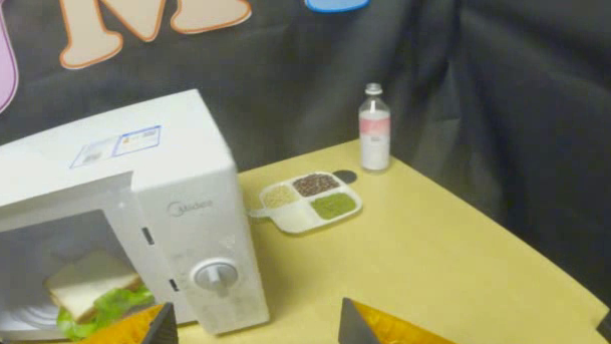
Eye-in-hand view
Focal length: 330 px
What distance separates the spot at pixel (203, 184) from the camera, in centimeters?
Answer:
22.5 cm
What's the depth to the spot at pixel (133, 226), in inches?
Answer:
9.6 in
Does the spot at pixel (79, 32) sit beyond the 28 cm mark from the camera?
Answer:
yes
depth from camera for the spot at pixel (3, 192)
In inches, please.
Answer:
8.0 in
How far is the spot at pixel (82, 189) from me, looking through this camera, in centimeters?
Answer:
21.1 cm
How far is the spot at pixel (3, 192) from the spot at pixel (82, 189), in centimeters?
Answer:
10.9 cm
